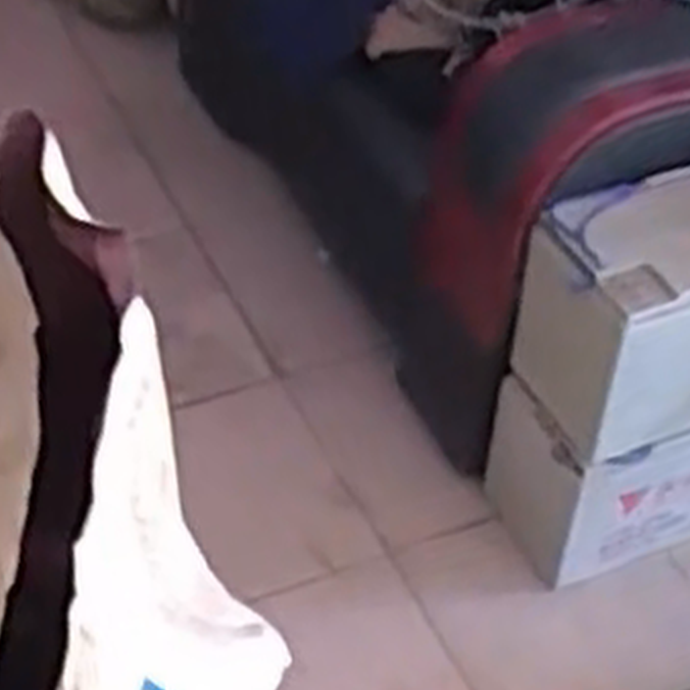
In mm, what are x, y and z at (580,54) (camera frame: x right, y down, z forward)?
(238, -293, 1622)

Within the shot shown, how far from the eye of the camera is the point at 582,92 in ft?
5.226

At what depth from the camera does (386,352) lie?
1993 millimetres

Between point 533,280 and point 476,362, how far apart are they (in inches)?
8.67

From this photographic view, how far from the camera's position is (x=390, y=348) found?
6.546 feet

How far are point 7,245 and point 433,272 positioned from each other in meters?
0.824

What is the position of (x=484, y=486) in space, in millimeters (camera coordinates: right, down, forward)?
(161, 163, 1837)

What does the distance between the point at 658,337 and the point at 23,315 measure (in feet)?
2.045

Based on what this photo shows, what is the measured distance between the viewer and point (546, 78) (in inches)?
64.07

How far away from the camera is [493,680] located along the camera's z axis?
1866 millimetres

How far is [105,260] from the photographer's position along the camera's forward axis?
1.199m

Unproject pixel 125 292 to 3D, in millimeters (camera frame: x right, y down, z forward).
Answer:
(-162, -38, 1213)

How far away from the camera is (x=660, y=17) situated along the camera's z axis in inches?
67.22

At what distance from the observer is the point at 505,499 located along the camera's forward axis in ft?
5.974

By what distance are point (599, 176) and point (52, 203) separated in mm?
612

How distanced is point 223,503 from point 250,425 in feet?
0.424

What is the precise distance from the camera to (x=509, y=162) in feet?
5.470

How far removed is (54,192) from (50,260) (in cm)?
4.9
